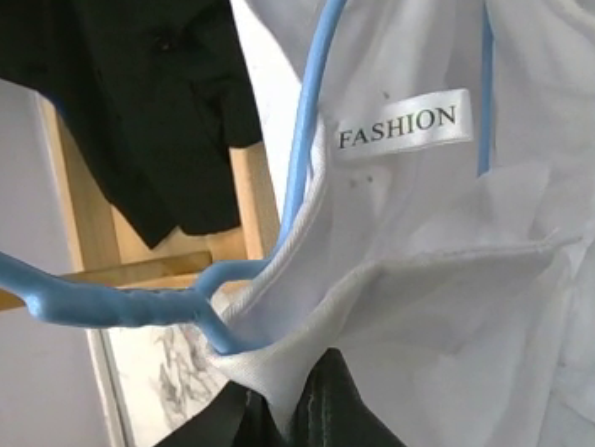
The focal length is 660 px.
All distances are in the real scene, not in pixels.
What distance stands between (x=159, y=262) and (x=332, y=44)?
17.07 inches

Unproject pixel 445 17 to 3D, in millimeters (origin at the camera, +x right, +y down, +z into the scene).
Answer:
(37, -51, 169)

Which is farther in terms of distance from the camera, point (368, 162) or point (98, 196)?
point (98, 196)

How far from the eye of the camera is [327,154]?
0.13 metres

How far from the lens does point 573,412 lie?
319 mm

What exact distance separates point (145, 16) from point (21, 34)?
16.7 cm

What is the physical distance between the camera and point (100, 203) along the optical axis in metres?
0.67

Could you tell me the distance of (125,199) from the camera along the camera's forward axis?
62.8 cm

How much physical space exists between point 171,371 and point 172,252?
0.413ft

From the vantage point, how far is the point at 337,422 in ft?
0.31

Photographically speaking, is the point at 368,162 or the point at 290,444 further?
the point at 368,162

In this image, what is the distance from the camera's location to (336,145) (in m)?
0.16

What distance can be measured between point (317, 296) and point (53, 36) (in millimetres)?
524

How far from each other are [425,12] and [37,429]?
2.140ft

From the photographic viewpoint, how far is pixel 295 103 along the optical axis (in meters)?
0.14

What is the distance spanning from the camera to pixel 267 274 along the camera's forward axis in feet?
0.41

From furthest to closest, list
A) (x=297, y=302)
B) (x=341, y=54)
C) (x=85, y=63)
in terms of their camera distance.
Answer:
1. (x=85, y=63)
2. (x=341, y=54)
3. (x=297, y=302)

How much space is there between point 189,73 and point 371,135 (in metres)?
0.37

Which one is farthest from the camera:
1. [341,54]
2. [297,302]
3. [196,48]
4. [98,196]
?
[98,196]

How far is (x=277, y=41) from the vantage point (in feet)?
0.48

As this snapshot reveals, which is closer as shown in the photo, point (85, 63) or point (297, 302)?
point (297, 302)

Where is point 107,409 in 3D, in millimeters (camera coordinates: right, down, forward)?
(-214, 209, 736)

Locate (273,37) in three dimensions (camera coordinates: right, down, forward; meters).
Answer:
(-0.005, -0.040, 0.148)
